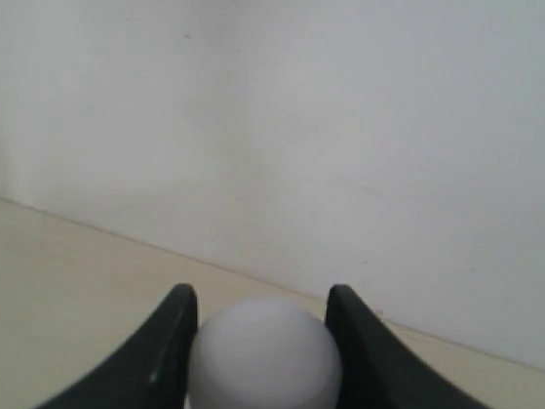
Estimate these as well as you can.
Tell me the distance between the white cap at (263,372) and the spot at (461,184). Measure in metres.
0.371 m
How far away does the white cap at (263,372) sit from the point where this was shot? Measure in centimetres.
10.8 cm
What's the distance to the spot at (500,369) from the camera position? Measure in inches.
18.9 in
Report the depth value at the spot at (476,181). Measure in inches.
16.8 in
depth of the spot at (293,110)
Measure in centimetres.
46.9 cm
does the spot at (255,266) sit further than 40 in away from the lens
nope
